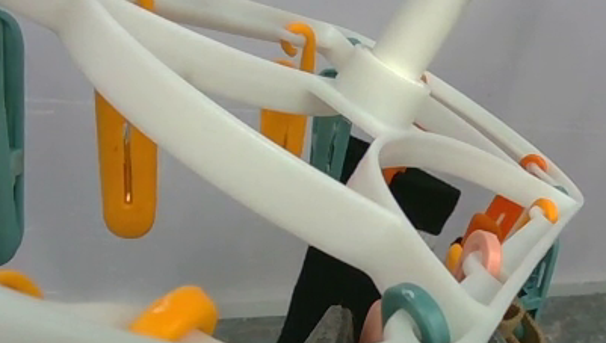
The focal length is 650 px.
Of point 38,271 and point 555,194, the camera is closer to point 555,194.
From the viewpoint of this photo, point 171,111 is 13 cm away.
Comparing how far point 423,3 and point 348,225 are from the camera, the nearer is point 348,225.
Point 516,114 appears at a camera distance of 64 cm.
